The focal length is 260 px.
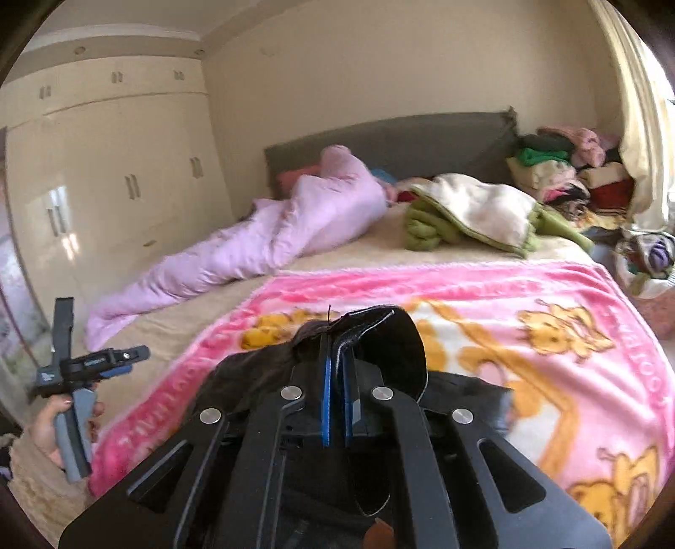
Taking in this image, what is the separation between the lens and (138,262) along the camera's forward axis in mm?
1762

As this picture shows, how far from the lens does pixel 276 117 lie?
2136mm

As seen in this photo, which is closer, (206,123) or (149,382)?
(149,382)

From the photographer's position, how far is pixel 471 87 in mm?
1431

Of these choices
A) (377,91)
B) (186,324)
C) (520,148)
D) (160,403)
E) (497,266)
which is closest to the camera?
(160,403)

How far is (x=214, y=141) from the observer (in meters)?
2.47

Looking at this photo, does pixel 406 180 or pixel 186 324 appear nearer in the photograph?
pixel 186 324

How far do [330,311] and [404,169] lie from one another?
1563 mm

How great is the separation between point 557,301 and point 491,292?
172 mm

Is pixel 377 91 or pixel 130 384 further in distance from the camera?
pixel 377 91

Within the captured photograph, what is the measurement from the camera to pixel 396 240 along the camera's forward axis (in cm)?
100.6

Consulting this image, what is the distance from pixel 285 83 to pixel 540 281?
8.392 feet

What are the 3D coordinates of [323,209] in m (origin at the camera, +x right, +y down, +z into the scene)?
(-0.044, -0.255, 0.955)

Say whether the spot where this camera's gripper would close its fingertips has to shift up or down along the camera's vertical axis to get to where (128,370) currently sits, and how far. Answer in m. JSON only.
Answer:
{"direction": "down", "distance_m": 0.112}

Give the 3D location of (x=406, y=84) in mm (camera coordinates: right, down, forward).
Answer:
(583, -1570, 1627)

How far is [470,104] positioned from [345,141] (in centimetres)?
109.4

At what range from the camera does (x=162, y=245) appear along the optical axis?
199.1 centimetres

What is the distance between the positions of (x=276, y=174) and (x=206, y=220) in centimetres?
96.0

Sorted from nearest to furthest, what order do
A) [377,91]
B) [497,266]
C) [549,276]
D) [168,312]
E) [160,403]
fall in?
[160,403], [549,276], [497,266], [168,312], [377,91]

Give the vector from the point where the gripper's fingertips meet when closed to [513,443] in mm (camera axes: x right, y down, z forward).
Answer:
(224, 174, 88)

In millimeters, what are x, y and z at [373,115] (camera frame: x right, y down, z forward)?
(320, -1348, 1858)

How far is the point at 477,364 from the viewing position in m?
0.36

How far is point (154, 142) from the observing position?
175.3 cm

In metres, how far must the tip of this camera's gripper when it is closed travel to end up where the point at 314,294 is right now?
0.55

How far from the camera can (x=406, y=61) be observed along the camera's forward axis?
4.988 feet

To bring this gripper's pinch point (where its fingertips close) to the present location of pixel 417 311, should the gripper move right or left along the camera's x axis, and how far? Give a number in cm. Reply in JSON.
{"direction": "right", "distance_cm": 17.2}

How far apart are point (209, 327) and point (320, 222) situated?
0.55 metres
